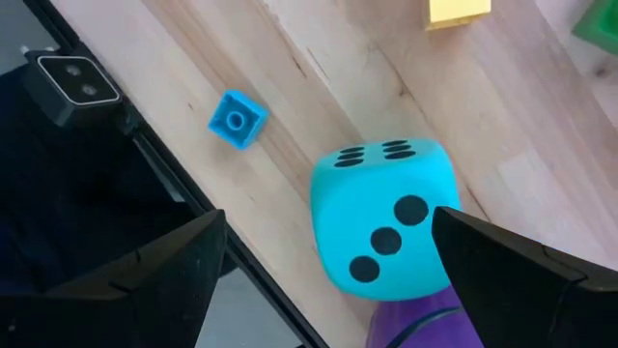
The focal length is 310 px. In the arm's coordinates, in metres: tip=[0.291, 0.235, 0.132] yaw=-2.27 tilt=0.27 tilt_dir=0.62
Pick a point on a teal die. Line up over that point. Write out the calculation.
Teal die: at (382, 183)
Spot straight below the gripper: (356, 176)
Offset right in the image ≈ 0.013 m
Offset up in the image ≈ -0.002 m
Image right, in the arm's axes = (cos(yaw), sin(yaw)) = (cos(-2.27), sin(-2.27)) = (-0.644, -0.765)
Image up, in the arm's axes = (-sin(yaw), cos(yaw)) = (0.765, -0.644)
Move = offset right × image right + offset up × image up = 0.013 × (-0.644, -0.765) + (-0.002) × (0.765, -0.644) = (-0.010, -0.009) m
New position = tip + move = (0.291, 0.235) + (-0.010, -0.009) = (0.281, 0.226) m
Length of the move = √((-0.010)² + (-0.009)²) = 0.013 m
Already lined up (within 0.02 m)? 0.013 < 0.02, so yes
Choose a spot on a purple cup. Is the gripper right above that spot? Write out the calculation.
Purple cup: at (445, 330)
Spot straight below the gripper: (356, 176)
Offset right in the image ≈ 0.051 m
Offset up in the image ≈ -0.071 m
Image right, in the arm's axes = (cos(yaw), sin(yaw)) = (cos(-2.27), sin(-2.27)) = (-0.644, -0.765)
Image up, in the arm's axes = (-sin(yaw), cos(yaw)) = (0.765, -0.644)
Move = offset right × image right + offset up × image up = 0.051 × (-0.644, -0.765) + (-0.071) × (0.765, -0.644) = (-0.087, 0.007) m
New position = tip + move = (0.291, 0.235) + (-0.087, 0.007) = (0.204, 0.242) m
Length of the move = √((-0.087)² + 0.007²) = 0.087 m
Lined up (within 0.02 m)? 0.087 ≥ 0.02, so no
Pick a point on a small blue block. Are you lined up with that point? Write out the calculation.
Small blue block: at (237, 122)
Spot straight below the gripper: (356, 176)
Offset right in the image ≈ -0.096 m
Offset up in the image ≈ 0.017 m
Image right, in the arm's axes = (cos(yaw), sin(yaw)) = (cos(-2.27), sin(-2.27)) = (-0.644, -0.765)
Image up, in the arm's axes = (-sin(yaw), cos(yaw)) = (0.765, -0.644)
Move = offset right × image right + offset up × image up = -0.096 × (-0.644, -0.765) + 0.017 × (0.765, -0.644) = (0.075, 0.062) m
New position = tip + move = (0.291, 0.235) + (0.075, 0.062) = (0.366, 0.297) m
Length of the move = √(0.075² + 0.062²) = 0.097 m
Lined up (within 0.02 m)? 0.097 ≥ 0.02, so no
